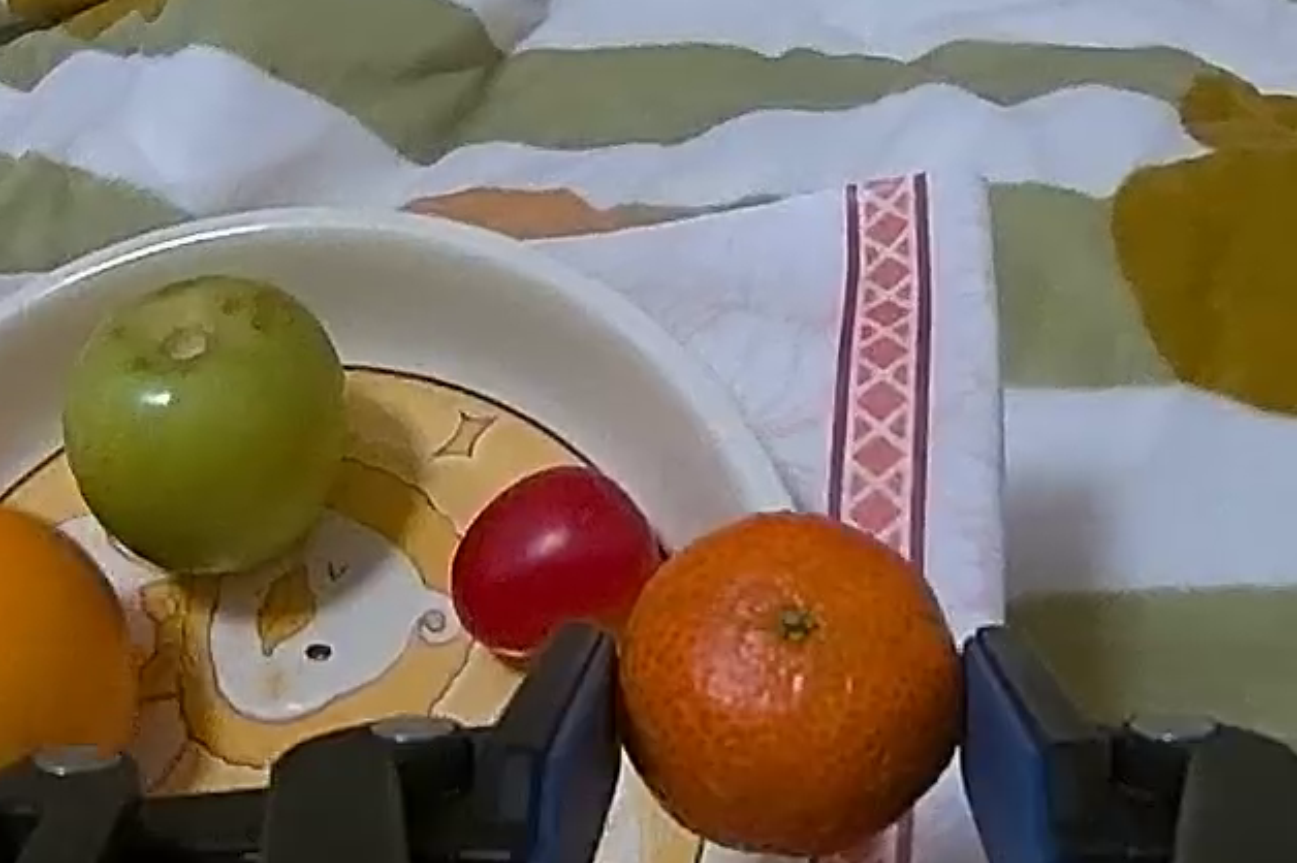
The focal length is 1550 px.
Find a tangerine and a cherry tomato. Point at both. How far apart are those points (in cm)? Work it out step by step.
Tangerine: pixel (785, 661), depth ~ 13.1 cm
Cherry tomato: pixel (556, 550), depth ~ 24.7 cm
Difference across the image ~ 3.8 cm
Depth difference = 24.7 - 13.1 = 11.6 cm
Straight-line distance = sqrt(difference across the image**2 + depth difference**2) = sqrt(3.8**2 + 11.6**2) = 12.2 cm
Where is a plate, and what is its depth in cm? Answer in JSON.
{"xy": [488, 362], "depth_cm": 28.7}
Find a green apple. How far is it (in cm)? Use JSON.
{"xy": [201, 418], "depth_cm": 24.2}
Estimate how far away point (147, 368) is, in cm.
24.5
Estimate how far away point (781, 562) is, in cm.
13.7
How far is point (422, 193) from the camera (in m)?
0.588
